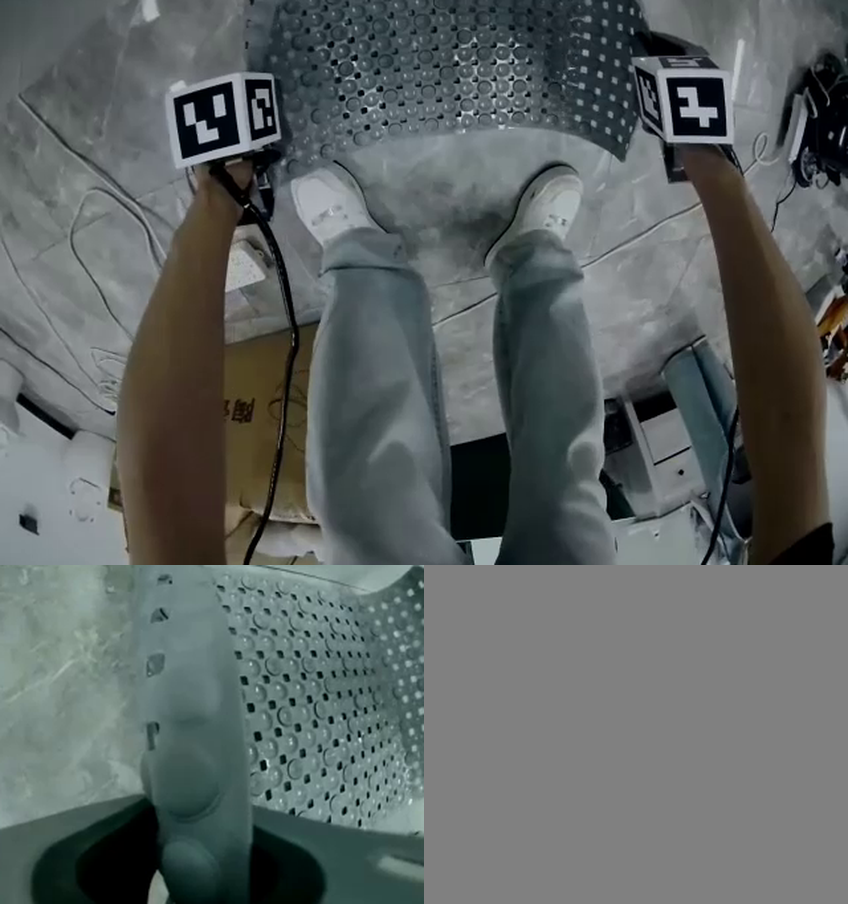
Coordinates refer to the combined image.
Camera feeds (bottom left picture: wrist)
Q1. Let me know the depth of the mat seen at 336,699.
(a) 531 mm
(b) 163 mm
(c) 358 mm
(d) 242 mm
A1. (d)

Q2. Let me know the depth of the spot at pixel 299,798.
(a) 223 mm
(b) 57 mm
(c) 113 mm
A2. (a)

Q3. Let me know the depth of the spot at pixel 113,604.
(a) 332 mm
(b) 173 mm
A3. (b)

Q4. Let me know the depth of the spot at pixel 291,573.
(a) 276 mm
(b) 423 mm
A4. (a)

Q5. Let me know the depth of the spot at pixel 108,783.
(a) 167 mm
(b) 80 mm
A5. (a)

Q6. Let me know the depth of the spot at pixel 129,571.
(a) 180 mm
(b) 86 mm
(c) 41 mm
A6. (a)

